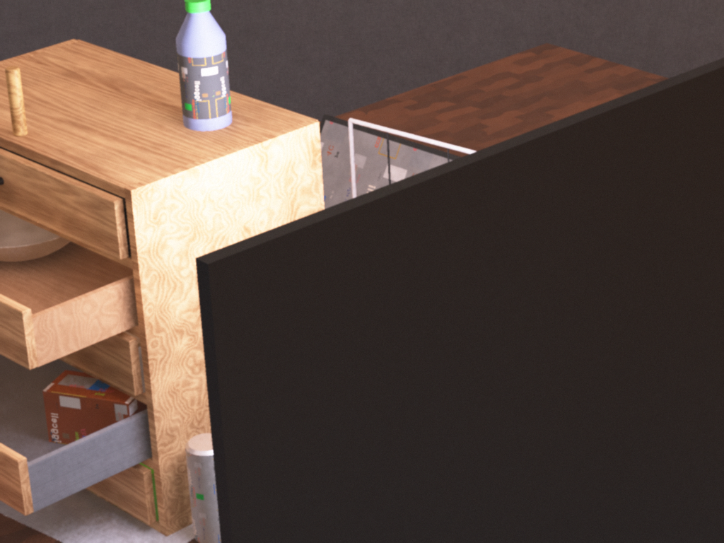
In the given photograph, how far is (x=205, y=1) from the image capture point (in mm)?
2497

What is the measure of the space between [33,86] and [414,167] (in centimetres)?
74.8

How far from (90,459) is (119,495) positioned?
137 millimetres

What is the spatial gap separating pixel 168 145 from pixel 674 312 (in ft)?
2.10

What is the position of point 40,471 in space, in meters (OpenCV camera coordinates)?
(-0.377, 0.235, 2.430)

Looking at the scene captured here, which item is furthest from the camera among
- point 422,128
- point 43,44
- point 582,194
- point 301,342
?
point 43,44

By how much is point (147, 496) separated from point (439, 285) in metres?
0.58

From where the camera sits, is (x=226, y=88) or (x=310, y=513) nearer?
(x=310, y=513)

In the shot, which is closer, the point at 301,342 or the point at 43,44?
the point at 301,342

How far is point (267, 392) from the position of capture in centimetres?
204.7

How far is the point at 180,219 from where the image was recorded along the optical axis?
8.015 ft

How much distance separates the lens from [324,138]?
3.40 m

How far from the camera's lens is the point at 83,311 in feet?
7.90

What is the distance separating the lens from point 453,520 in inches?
90.27

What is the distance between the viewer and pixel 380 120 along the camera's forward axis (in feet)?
12.71

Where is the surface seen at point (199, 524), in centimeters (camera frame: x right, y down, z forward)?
(-19.8, 31.0, 253.4)

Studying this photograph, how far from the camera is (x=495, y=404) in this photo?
2.28 m
